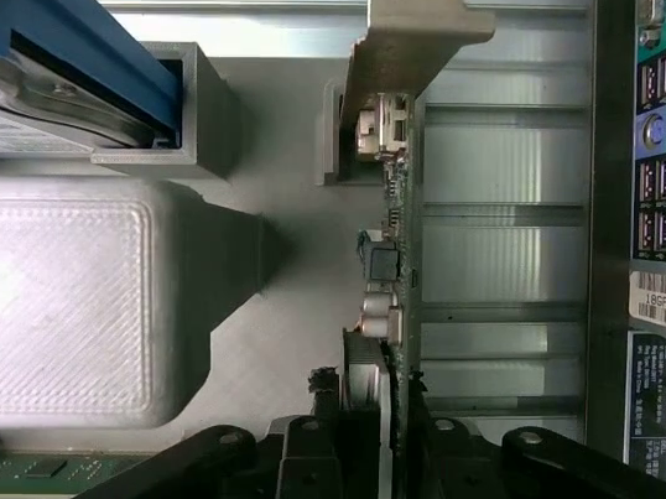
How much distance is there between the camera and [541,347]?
19.9 centimetres

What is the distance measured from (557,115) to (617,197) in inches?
1.61

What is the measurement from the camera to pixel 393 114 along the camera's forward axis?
12.0 cm

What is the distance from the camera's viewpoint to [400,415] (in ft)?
0.393

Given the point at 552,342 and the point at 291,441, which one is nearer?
the point at 291,441

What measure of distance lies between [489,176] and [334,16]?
89mm

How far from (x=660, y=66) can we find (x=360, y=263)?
0.126 meters

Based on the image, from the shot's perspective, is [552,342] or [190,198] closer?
[190,198]

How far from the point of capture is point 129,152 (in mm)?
152

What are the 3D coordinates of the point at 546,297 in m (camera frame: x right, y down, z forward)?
(0.088, 0.020, 0.198)

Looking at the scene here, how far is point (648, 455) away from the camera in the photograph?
184mm

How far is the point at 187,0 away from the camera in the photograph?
0.194 metres

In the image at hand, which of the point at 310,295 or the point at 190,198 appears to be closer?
the point at 190,198

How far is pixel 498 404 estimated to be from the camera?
201mm

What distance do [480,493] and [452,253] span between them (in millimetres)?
126

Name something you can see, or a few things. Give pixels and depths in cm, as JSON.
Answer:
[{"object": "computer case", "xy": [614, 131], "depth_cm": 17.8}]

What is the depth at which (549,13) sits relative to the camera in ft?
0.631

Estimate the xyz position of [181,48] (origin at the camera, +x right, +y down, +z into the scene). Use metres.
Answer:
(-0.047, -0.062, 0.151)
